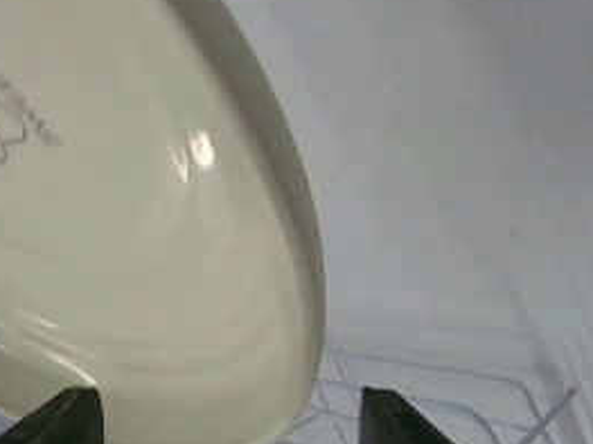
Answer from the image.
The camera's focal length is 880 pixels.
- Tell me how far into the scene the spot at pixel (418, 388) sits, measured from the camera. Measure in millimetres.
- 481mm.
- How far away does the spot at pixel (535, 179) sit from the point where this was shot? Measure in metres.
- 0.337m.
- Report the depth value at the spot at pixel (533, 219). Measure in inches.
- 13.7in.
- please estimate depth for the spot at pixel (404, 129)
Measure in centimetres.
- 38.4cm.
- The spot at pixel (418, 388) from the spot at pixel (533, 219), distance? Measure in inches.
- 6.4in.
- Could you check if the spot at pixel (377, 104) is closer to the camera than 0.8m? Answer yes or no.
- Yes.
